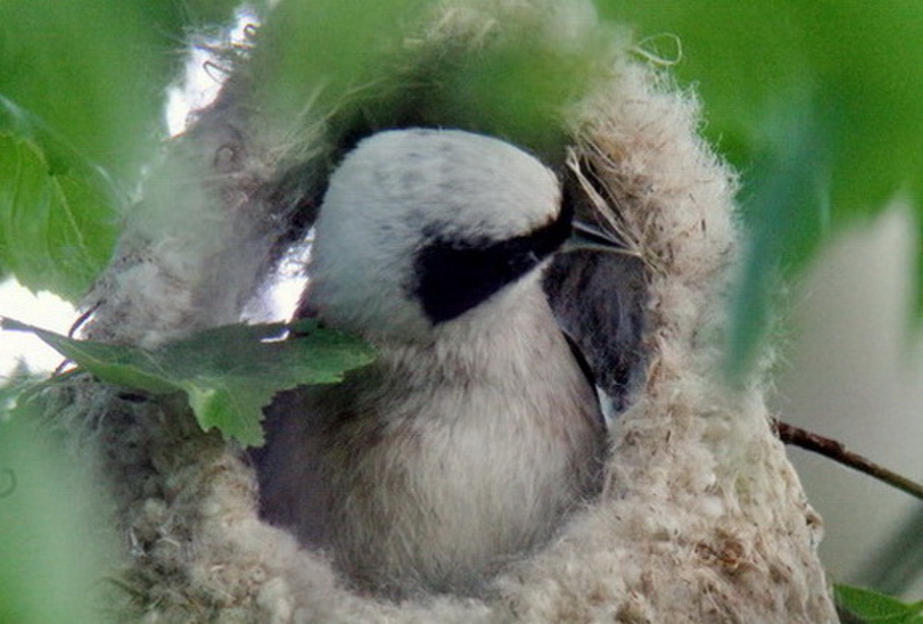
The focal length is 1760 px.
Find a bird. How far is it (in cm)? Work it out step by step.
Position in the image: (436, 370)
Edge pixels: (417, 592), (455, 131)
Size in the image = √((455 − 417)² + (592 − 131)²) = 463 px
Real size ≈ 4.2 cm
Distance = focal length × real size / size in the image = 1760 × 4.2 / 463 = 16.0 cm
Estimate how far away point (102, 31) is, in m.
0.088
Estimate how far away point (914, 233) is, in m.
0.077
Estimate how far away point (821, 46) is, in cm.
7.6
